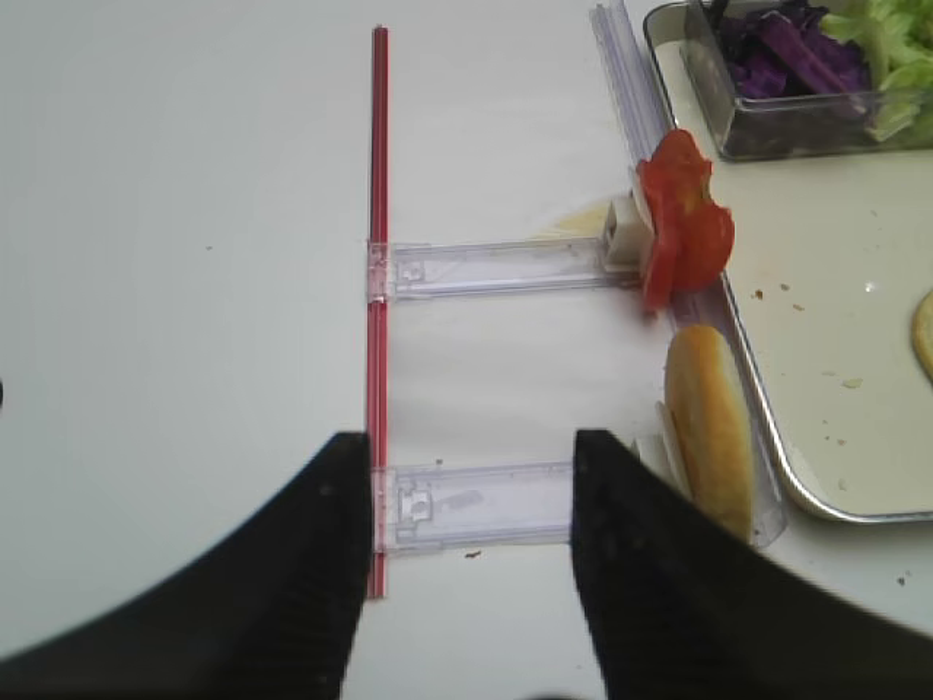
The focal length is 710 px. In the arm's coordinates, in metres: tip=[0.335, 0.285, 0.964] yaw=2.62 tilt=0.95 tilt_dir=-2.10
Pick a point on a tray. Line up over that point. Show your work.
Tray: pixel (831, 266)
Where the gripper would land: (467, 662)
Offset right in the picture ≈ 0.205 m
Offset up in the picture ≈ 0.199 m
Picture right, in the arm's axes = (cos(yaw), sin(yaw)) = (cos(2.62), sin(2.62)) = (-0.867, 0.498)
Picture up, in the arm's axes = (-sin(yaw), cos(yaw)) = (-0.498, -0.867)
Move = offset right × picture right + offset up × picture up = 0.205 × (-0.867, 0.498) + 0.199 × (-0.498, -0.867) = (-0.277, -0.070) m
Goal = tip + move = (0.335, 0.285) + (-0.277, -0.070) = (0.058, 0.215) m
Length of the move = √((-0.277)² + (-0.070)²) = 0.286 m
Lined up before the move (within 0.02 m)? 0.286 ≥ 0.02, so no
